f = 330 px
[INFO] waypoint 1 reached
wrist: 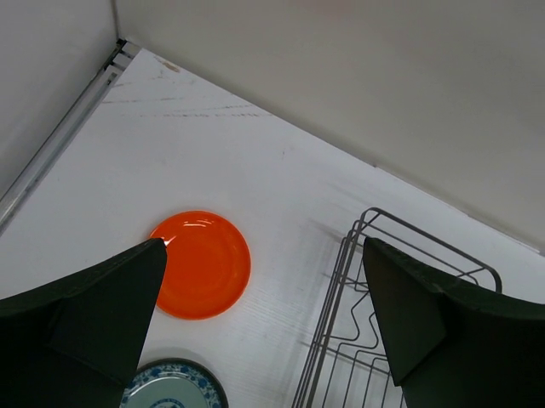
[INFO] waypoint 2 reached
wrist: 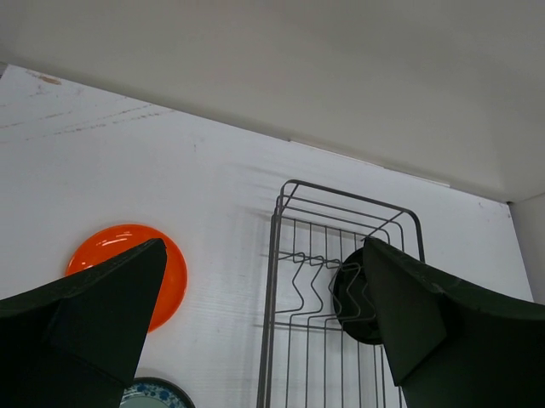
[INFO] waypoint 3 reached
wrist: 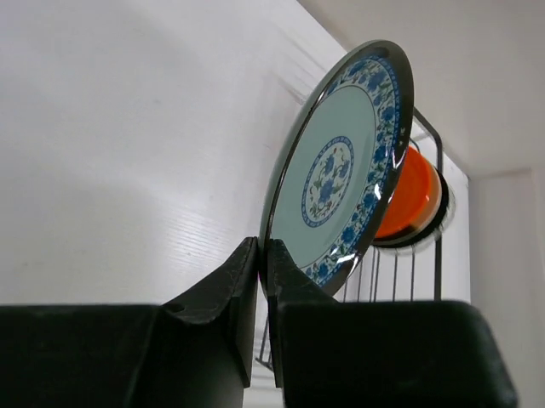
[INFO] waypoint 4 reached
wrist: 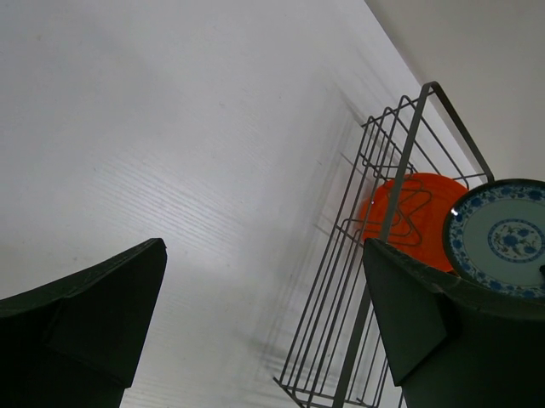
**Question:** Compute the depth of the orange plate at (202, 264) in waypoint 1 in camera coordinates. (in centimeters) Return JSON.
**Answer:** {"estimate_cm": 47.7}

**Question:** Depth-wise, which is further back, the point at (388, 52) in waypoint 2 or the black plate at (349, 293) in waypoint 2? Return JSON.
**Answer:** {"estimate": "black plate at (349, 293) in waypoint 2"}

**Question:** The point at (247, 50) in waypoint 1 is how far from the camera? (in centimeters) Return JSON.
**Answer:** {"estimate_cm": 51.1}

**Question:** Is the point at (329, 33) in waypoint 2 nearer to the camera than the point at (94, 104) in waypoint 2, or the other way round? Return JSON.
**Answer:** {"estimate": "point at (329, 33) in waypoint 2"}

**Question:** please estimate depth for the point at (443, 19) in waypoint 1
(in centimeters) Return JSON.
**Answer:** {"estimate_cm": 38.0}

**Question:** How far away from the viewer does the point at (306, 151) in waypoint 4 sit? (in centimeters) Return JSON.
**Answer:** {"estimate_cm": 41.4}

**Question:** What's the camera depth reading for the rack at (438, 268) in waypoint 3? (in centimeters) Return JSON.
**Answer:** {"estimate_cm": 71.2}

